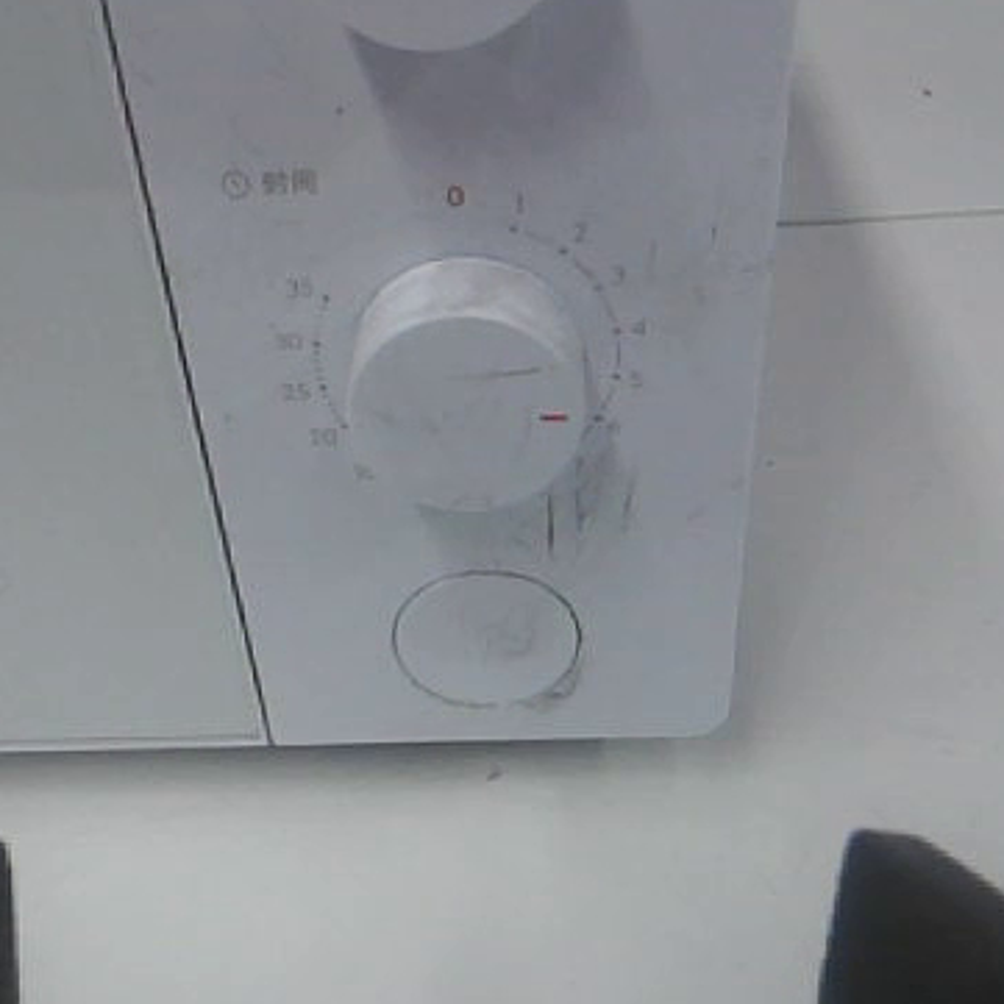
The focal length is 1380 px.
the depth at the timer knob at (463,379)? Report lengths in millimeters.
205 mm
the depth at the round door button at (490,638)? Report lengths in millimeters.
260 mm
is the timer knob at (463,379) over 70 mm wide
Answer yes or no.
No
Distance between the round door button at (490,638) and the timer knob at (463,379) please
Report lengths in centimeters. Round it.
7 cm
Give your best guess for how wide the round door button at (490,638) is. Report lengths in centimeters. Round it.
4 cm
